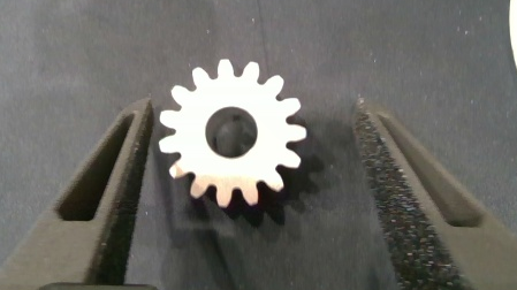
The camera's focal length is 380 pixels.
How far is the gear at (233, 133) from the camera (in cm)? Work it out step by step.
True span ~ 3.6 cm
Endpoints: (177, 131), (306, 136)
Span in pixels = sqrt((306 - 177)**2 + (136 - 131)**2) = 129 px
Depth = focal length * true span / span in pixels = 380 * 3.6 / 129 = 10.6 cm
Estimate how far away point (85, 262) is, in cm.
6.7
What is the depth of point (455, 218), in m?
0.08
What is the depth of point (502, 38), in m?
0.13
